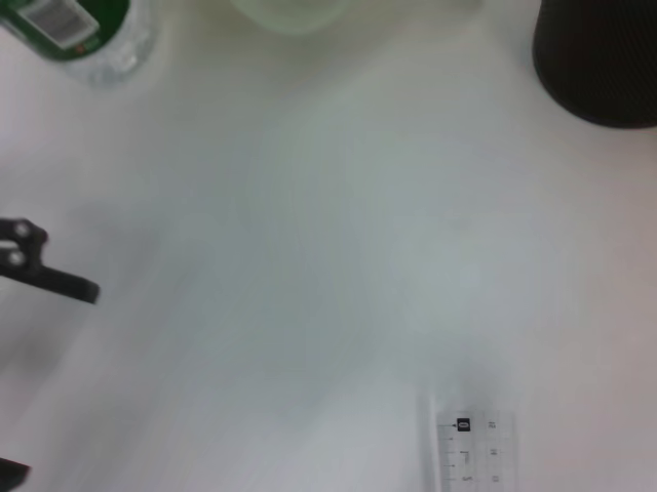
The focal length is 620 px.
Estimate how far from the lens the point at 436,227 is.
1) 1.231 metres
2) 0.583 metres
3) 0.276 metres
3
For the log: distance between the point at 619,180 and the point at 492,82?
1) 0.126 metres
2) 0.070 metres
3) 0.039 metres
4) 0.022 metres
2
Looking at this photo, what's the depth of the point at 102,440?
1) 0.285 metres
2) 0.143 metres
1
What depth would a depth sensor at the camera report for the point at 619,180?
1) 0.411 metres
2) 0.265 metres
2
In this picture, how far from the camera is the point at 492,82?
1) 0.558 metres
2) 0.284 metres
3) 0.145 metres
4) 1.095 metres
2
